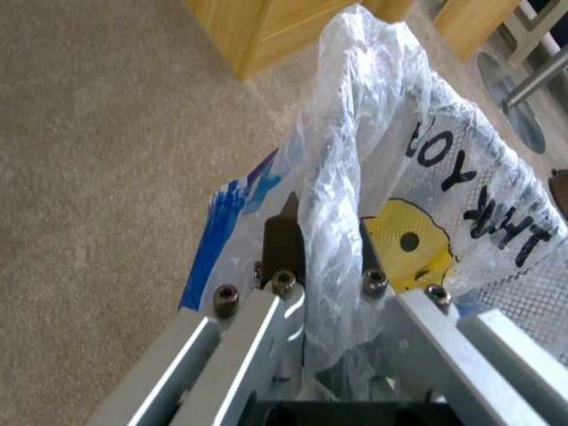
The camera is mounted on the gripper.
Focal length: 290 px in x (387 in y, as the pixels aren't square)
Is the surface at [132, 297] farther from the camera than the surface at [387, 96]? -> Yes
is the surface at [52, 325] closer than 0.2 m to the camera -> No
Would the surface at [43, 87] be more than 0.2 m from the camera in this shot? -> Yes
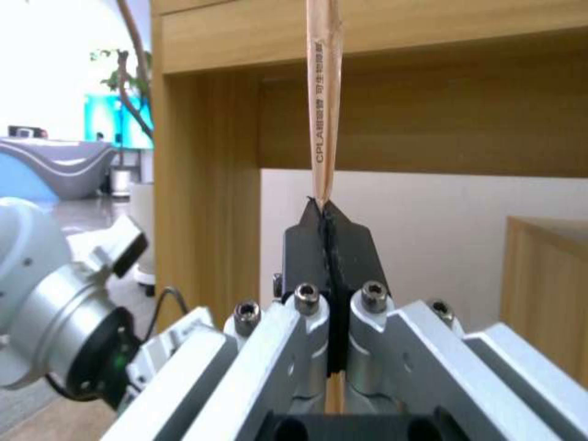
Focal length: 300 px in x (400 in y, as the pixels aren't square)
Is the surface at [479, 277] farther from the camera than the surface at [216, 247]? -> Yes
is the surface at [539, 143] closer than 0.23 m to the camera -> No
Would the surface at [427, 142] be more than 1 m from the camera in this shot? -> No
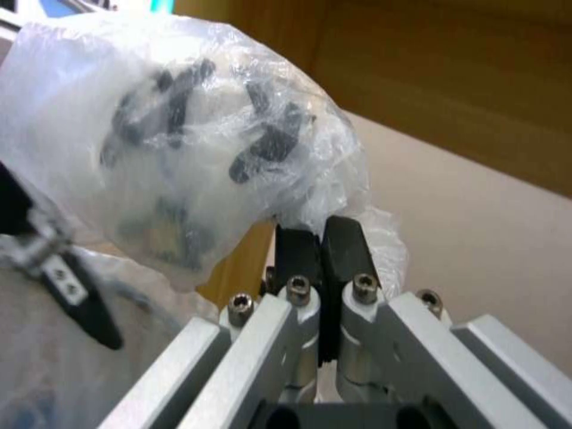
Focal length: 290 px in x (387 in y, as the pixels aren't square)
is the surface at [450, 232] closer than 0.4 m to the camera -> No
Would the surface at [448, 291] be more than 0.58 m from the camera in this shot? -> Yes
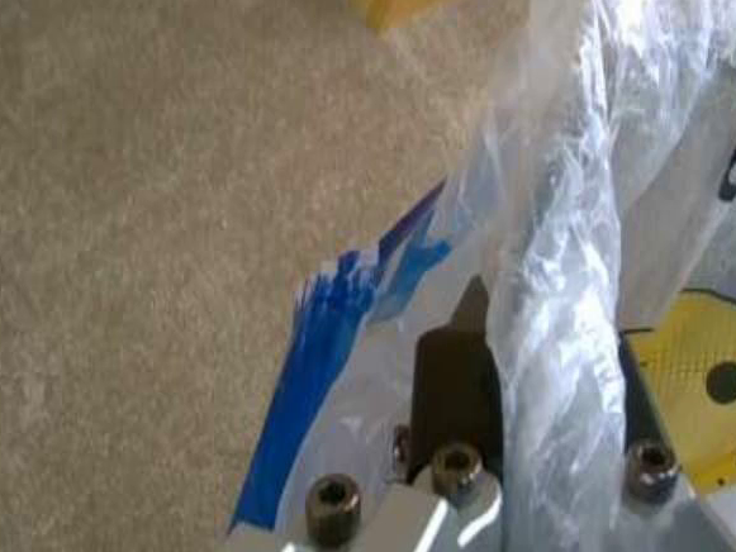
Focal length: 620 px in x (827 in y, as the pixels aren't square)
is the surface at [42, 524] closer than 0.2 m to the camera -> No
Would the surface at [252, 48] be more than 0.38 m from the camera in this shot? -> Yes
